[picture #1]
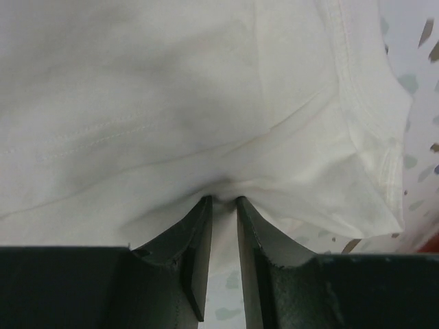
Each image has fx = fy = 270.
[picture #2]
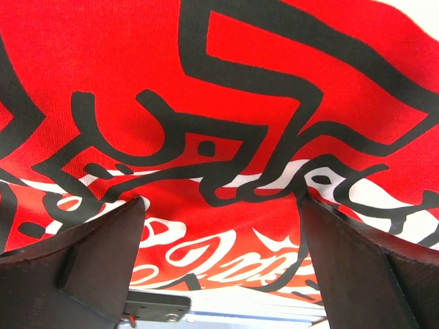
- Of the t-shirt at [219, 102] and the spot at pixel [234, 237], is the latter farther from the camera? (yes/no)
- yes
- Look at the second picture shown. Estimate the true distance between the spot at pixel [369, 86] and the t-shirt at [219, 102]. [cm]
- Best guess: 5.3 cm.
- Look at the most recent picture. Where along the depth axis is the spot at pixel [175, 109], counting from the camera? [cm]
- The camera is 9.6 cm from the spot at pixel [175, 109].
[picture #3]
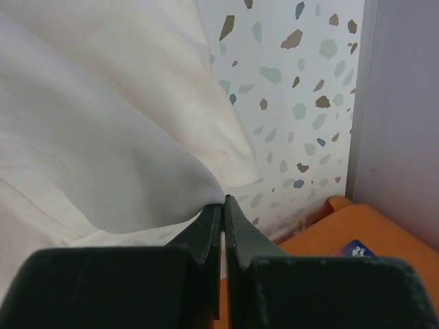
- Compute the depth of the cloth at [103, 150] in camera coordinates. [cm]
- 16.9 cm from the camera.
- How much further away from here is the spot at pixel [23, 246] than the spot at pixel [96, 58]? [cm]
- Close to 4.1 cm.
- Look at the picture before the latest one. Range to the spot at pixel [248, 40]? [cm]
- The camera is 8.0 cm from the spot at pixel [248, 40].
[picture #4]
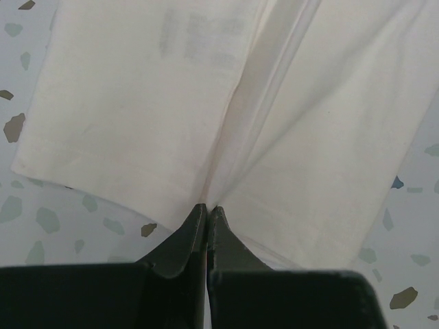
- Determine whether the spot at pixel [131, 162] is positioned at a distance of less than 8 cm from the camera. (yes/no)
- no
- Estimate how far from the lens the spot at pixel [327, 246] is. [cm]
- Depth: 17.9 cm.
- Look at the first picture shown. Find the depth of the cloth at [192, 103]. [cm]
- It's about 11.8 cm away.
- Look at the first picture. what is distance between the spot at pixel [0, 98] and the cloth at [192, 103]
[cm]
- My estimate is 7.1 cm.
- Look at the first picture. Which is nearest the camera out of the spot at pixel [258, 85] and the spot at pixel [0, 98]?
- Going with the spot at pixel [0, 98].
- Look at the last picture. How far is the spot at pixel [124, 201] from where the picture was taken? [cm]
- 17.8 cm or so.
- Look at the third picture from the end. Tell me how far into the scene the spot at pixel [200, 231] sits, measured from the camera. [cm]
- Looks like 15.5 cm.
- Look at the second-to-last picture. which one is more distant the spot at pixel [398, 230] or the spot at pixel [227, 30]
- The spot at pixel [398, 230], by depth.
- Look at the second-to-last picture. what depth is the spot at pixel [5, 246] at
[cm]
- That's 19.7 cm.
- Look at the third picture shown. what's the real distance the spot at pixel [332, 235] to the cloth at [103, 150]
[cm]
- Around 25.0 cm, point to point.
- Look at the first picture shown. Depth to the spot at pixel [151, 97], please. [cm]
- Its depth is about 11.2 cm.
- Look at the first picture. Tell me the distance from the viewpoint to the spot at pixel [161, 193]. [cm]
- Maybe 13.3 cm.
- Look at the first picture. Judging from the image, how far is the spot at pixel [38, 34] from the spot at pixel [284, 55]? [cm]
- They're about 9.7 cm apart.
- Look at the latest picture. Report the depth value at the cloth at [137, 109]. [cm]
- Approximately 17.1 cm.
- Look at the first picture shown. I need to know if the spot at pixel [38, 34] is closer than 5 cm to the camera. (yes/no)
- no
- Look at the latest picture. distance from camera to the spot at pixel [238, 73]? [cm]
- The camera is 16.9 cm from the spot at pixel [238, 73].
